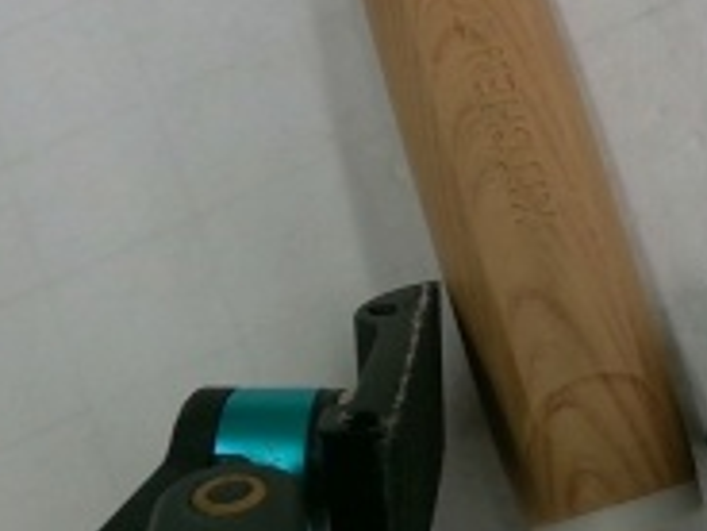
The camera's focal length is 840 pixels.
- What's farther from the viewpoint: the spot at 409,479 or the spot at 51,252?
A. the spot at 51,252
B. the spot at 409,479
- A
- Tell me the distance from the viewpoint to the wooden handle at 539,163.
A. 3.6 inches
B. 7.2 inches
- A
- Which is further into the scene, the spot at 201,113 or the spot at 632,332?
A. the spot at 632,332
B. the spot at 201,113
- B
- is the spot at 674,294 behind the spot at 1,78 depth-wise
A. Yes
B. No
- B
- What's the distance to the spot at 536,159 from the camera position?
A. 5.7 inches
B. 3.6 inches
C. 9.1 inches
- B
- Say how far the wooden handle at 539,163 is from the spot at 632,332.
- 0.8 inches.
